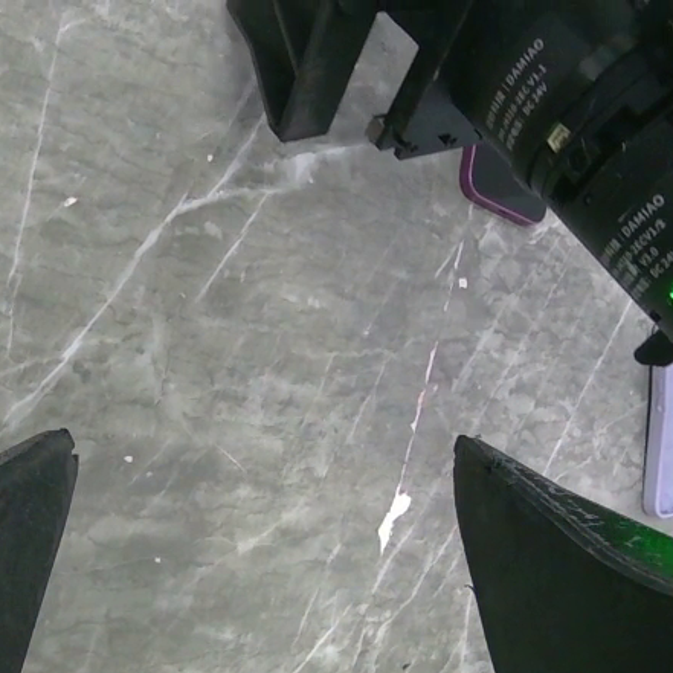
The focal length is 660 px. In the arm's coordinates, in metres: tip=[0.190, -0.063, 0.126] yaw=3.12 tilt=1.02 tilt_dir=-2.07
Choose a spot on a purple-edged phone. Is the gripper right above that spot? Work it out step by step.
Purple-edged phone: pixel (490, 186)
Going straight down, the gripper lands at: (80, 408)
Gap right in the picture: about 0.224 m
Gap up in the picture: about 0.115 m
Picture right, in the arm's axes = (cos(yaw), sin(yaw)) = (cos(3.12), sin(3.12)) = (-1.000, 0.022)
Picture up, in the arm's axes = (-sin(yaw), cos(yaw)) = (-0.022, -1.000)
Move = gap right * picture right + gap up * picture up = 0.224 * (-1.000, 0.022) + 0.115 * (-0.022, -1.000) = (-0.227, -0.110) m
New position = tip + move = (0.190, -0.063) + (-0.227, -0.110) = (-0.037, -0.173) m
Distance to move = sqrt((-0.227)^2 + (-0.110)^2) = 0.252 m
Lined up (within 0.02 m)? 0.252 >= 0.02, so no
